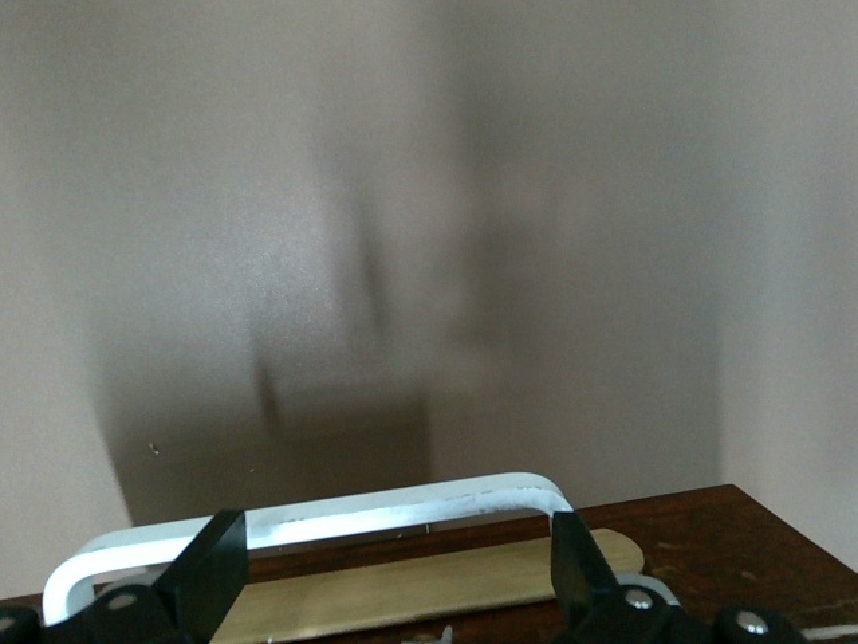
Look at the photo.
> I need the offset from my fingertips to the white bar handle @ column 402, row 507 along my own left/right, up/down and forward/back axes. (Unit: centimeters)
0.1 cm right; 0.6 cm up; 0.1 cm back
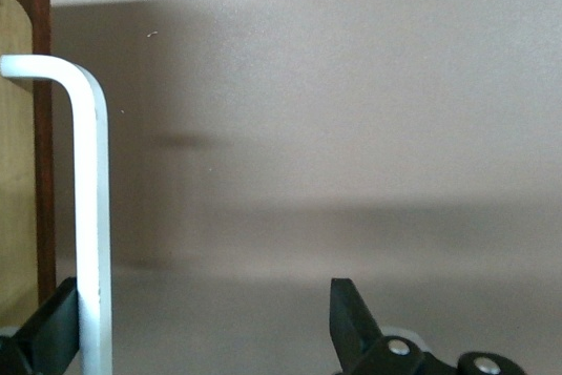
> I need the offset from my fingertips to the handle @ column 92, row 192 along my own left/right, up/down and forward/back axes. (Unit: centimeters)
3.7 cm left; 4.5 cm up; 2.6 cm back
